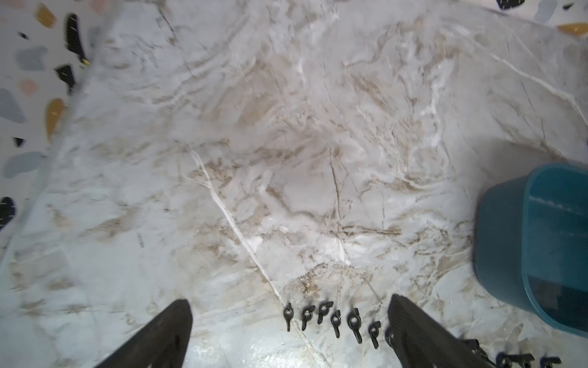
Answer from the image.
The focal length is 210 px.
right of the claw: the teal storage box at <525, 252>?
Yes
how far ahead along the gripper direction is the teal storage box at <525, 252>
That'd be 9.8 centimetres.
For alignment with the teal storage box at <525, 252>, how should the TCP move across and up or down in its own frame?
Go 23.9 centimetres to the right and 5.7 centimetres down.
